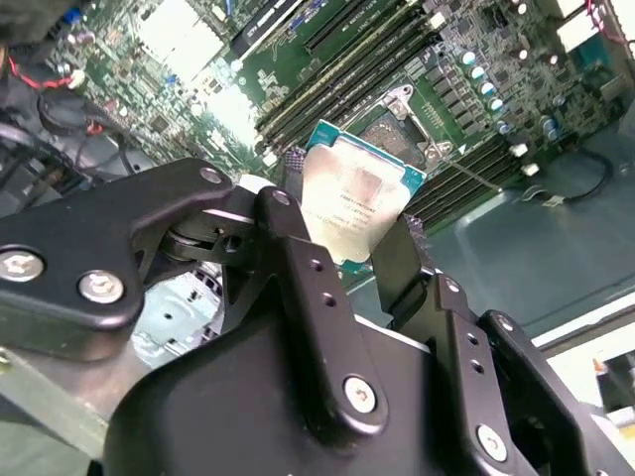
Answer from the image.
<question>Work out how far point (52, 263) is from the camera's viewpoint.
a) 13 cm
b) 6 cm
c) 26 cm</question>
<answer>b</answer>
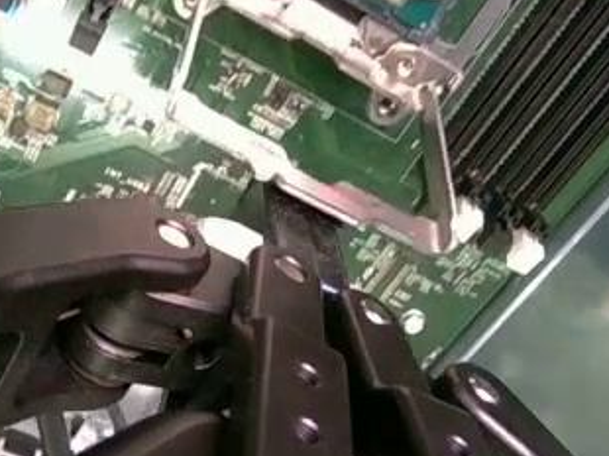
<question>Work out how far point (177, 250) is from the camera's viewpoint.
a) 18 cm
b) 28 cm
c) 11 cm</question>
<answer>c</answer>
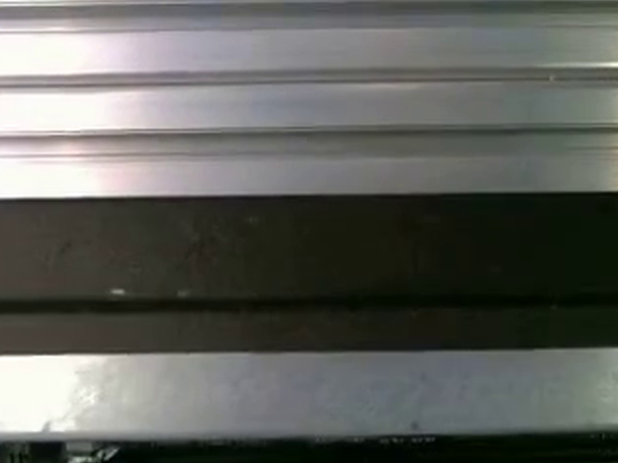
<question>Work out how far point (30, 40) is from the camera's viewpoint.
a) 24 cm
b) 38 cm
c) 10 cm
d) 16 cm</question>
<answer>a</answer>
